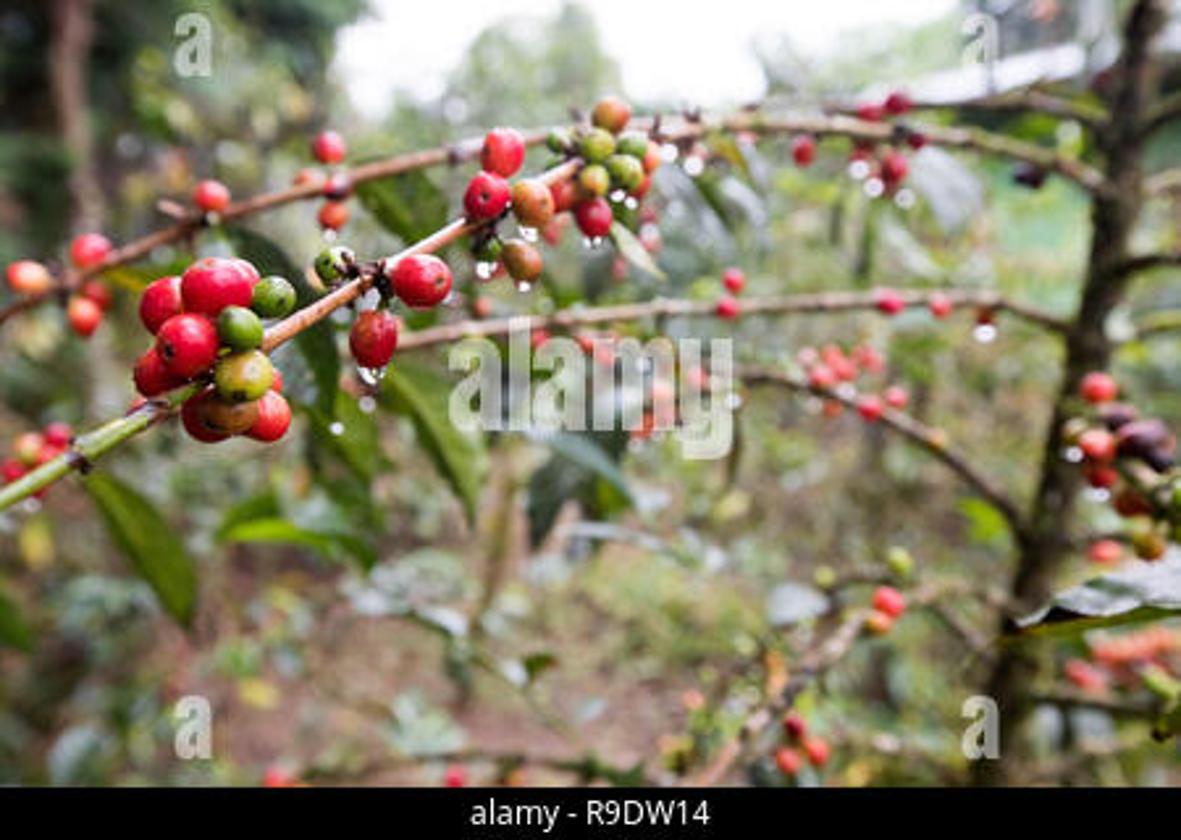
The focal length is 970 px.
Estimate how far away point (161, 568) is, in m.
0.320
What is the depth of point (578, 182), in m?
0.233
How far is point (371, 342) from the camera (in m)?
0.184
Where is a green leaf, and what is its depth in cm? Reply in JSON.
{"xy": [305, 295], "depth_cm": 25.7}
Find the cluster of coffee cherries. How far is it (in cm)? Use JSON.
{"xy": [573, 195], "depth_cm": 23.4}
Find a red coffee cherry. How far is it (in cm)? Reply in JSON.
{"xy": [216, 284], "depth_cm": 17.6}
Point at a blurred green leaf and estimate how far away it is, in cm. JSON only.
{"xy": [436, 429], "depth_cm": 31.6}
